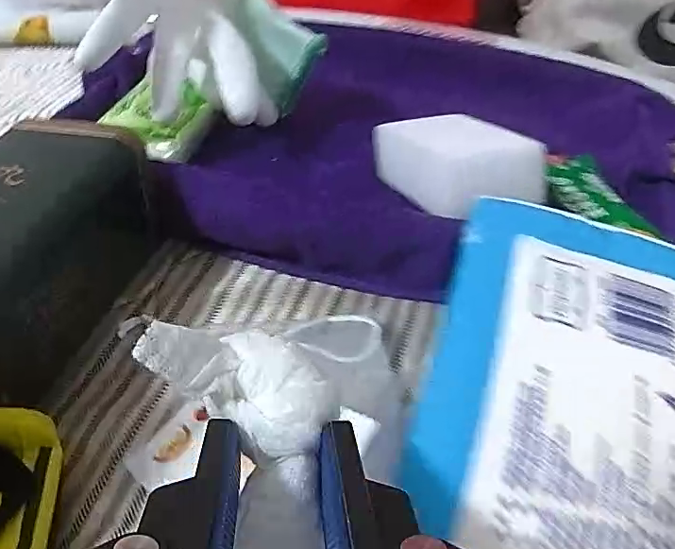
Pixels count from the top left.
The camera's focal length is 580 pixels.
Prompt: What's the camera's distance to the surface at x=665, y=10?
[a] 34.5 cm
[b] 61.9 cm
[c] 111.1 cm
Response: [a]

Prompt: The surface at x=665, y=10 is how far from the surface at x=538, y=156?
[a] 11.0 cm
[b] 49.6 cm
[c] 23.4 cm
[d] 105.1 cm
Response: [c]

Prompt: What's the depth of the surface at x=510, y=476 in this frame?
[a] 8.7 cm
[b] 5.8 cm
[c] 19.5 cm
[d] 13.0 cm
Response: [d]

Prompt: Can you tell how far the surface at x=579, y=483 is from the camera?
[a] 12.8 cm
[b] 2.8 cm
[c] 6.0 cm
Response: [a]

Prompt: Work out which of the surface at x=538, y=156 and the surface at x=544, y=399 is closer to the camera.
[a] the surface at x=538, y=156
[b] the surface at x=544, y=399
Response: [b]

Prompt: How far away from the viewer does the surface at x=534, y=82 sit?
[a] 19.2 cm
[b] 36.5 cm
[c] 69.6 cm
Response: [b]

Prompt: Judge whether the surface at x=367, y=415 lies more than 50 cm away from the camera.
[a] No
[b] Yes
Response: [a]

